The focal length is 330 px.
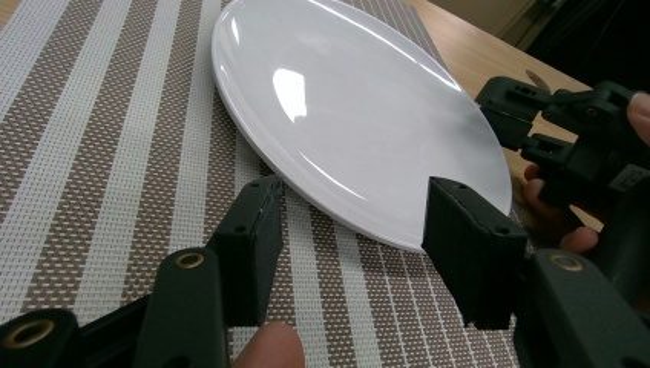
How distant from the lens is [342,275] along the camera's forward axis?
14.0 centimetres

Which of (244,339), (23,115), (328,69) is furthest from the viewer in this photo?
(328,69)

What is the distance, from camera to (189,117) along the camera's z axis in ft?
0.49

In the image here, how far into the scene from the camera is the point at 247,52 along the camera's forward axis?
0.19 metres

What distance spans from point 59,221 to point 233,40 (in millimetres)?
127

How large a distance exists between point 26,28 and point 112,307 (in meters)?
0.12

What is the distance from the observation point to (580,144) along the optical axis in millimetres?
214

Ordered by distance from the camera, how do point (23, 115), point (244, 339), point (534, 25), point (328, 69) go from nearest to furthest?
point (244, 339) → point (23, 115) → point (328, 69) → point (534, 25)

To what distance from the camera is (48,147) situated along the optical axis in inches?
4.54

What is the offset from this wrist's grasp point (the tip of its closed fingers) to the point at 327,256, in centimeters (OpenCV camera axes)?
(-0.9, 2.3, 2.8)

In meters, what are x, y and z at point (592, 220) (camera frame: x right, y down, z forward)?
(0.233, 0.031, 0.287)

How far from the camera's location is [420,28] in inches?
14.18

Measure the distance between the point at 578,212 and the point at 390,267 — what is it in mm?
228

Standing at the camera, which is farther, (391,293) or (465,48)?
(465,48)

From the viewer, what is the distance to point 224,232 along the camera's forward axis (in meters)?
0.07

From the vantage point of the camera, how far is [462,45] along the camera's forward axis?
39.8 centimetres

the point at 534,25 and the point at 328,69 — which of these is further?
the point at 534,25

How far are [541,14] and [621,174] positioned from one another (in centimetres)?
186.3

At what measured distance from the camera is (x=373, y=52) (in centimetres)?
26.3

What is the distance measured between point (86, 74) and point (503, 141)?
259 mm

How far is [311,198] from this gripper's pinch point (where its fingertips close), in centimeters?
2.4

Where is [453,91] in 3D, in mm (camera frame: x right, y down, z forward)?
(100, -73, 261)

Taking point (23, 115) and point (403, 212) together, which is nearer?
point (23, 115)

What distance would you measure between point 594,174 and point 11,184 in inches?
11.39

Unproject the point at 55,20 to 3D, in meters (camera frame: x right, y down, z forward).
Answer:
(-0.119, -0.073, 0.147)

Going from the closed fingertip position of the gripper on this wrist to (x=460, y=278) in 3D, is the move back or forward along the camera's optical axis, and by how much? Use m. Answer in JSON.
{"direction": "back", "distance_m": 0.034}

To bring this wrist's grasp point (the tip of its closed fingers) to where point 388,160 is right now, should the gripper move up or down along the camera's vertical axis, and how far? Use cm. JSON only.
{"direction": "up", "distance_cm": 2.2}
